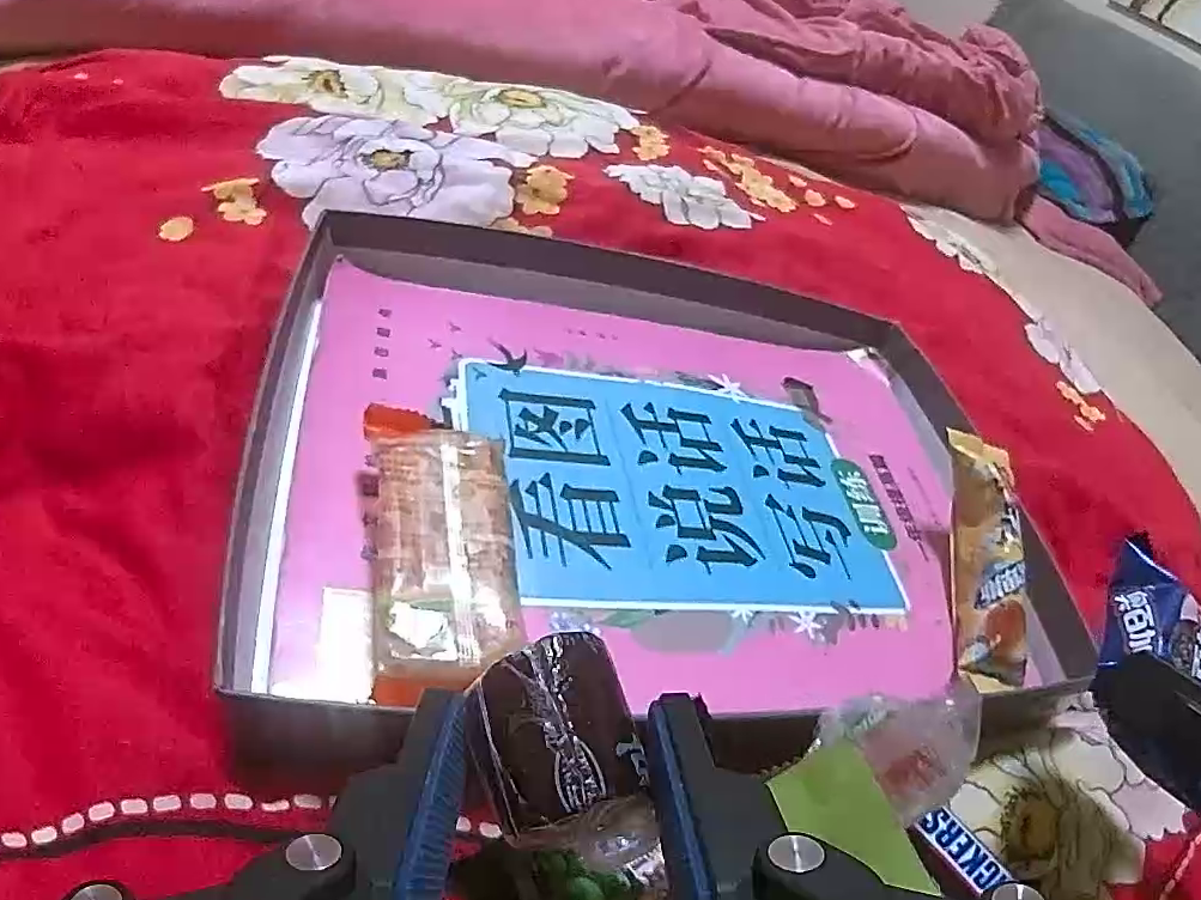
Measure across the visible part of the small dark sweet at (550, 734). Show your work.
True span: about 3.0 cm
Opposite edges: (520, 651), (586, 829)
Apparent span = sqrt((586 - 520)^2 + (829 - 651)^2) = 190 px
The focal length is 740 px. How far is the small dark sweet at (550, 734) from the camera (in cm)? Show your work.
Distance from the camera = focal length * true span / apparent span = 740 * 3.0 / 190 = 11.7 cm
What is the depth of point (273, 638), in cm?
18.5
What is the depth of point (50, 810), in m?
0.127
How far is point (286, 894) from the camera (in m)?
0.066
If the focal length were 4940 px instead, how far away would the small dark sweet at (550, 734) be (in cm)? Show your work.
Distance from the camera = focal length * true span / apparent span = 4940 * 3.0 / 190 = 78.0 cm
